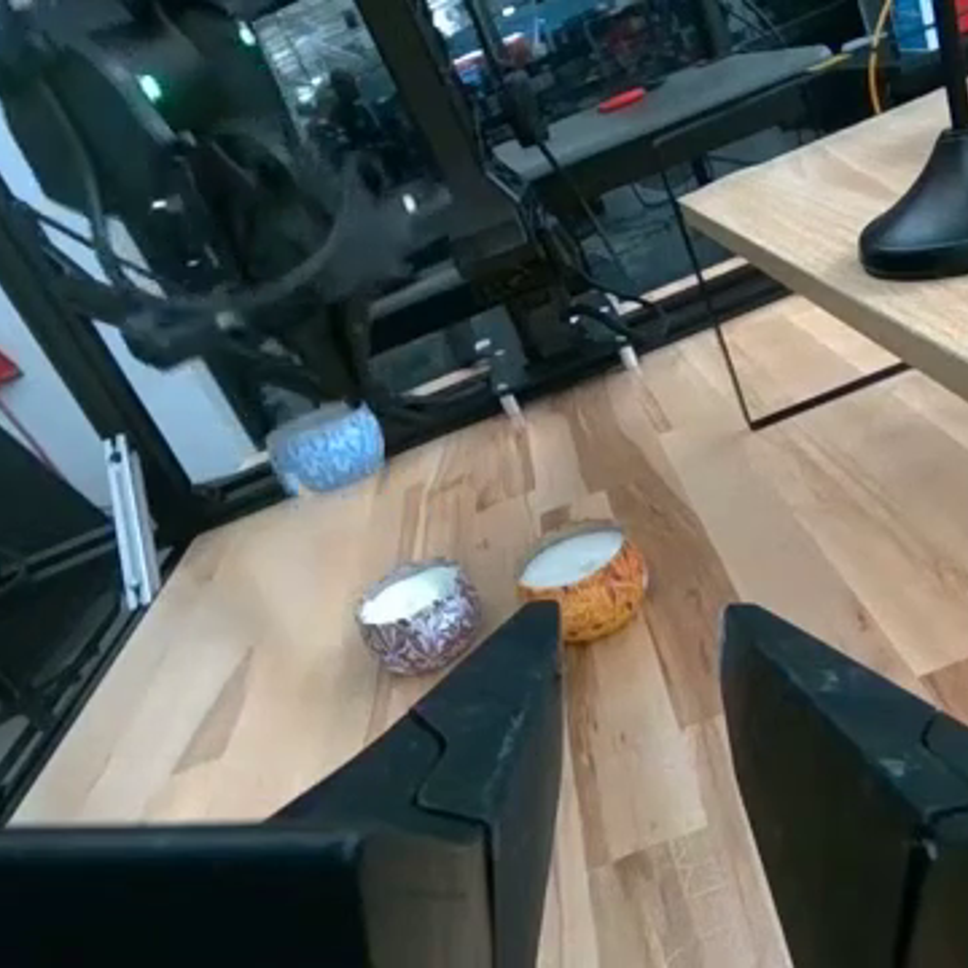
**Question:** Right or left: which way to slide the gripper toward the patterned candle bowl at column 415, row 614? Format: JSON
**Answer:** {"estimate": "left"}

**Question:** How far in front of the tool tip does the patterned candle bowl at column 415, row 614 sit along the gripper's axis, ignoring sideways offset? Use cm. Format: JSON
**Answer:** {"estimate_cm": 28.4}

